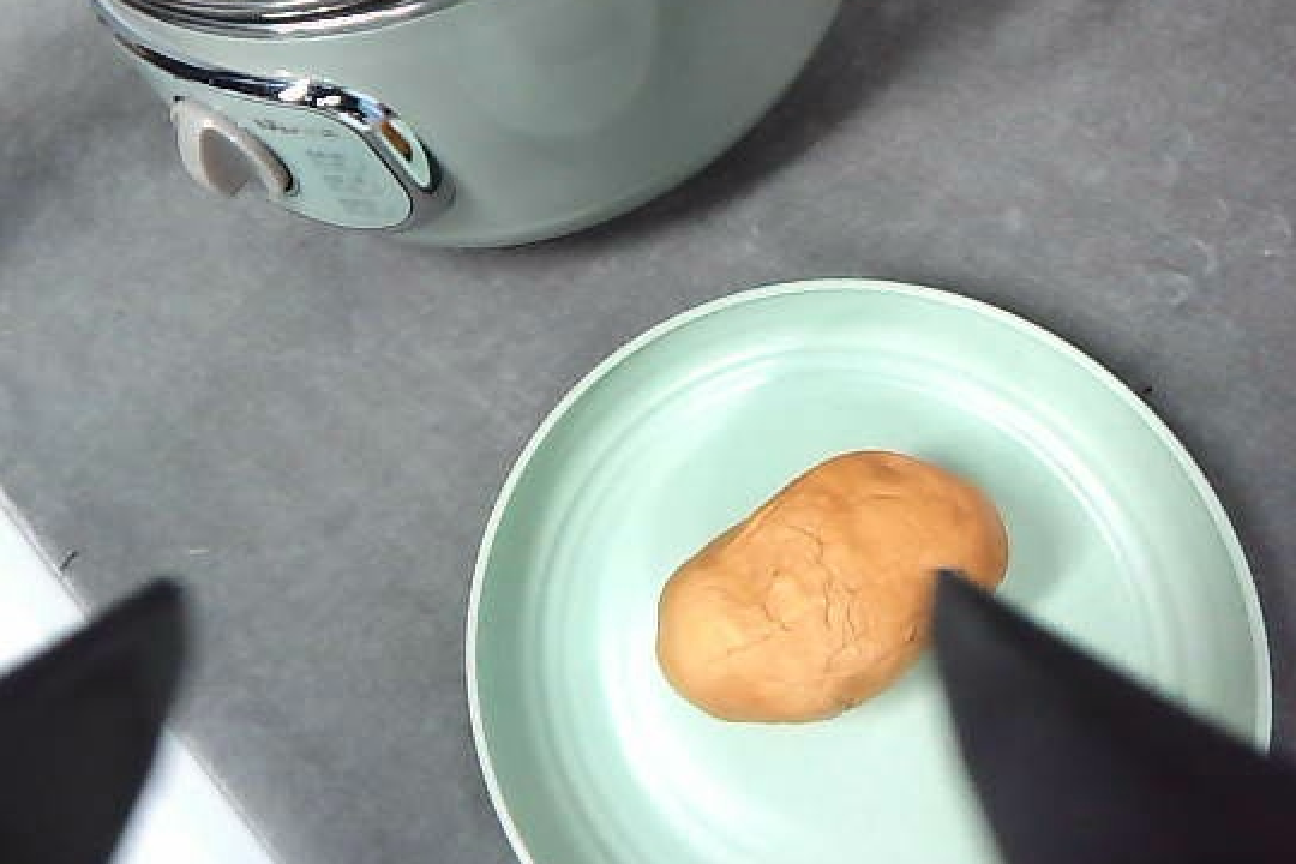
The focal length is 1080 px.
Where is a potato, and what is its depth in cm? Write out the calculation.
Location: (793, 618)
Edge pixels: (684, 698), (970, 487)
Apparent span = √((970 - 684)² + (698 - 487)²) = 355 px
Physical span ≈ 8.7 cm
Distance = focal length · physical span / apparent span = 1080 · 8.7 / 355 = 26.5 cm
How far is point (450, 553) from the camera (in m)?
0.35
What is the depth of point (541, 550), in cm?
32.5
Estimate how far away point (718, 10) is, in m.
0.29
